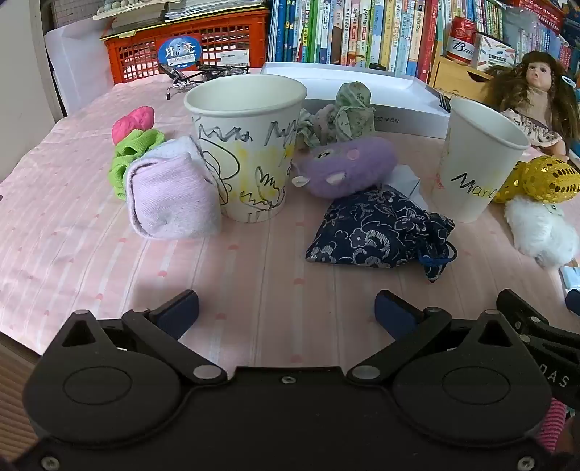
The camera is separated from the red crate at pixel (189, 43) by 44 centimeters.
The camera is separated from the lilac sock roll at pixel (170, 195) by 14 centimeters.
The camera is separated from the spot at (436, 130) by 30 centimeters.
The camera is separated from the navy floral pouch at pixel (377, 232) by 15 centimeters.
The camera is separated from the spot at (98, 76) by 43 centimeters.
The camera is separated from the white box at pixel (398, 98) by 41 centimeters.
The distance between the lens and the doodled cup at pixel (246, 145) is 14 centimeters.
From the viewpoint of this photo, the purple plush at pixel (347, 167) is 17 centimeters away.
